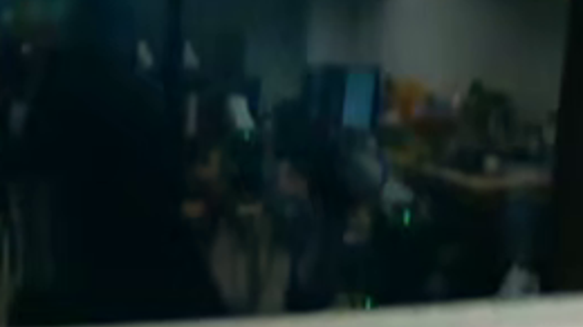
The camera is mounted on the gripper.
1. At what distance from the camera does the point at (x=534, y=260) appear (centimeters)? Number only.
54.6
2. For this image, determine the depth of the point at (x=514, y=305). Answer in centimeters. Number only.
51.7
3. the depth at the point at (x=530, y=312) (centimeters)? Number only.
51.3
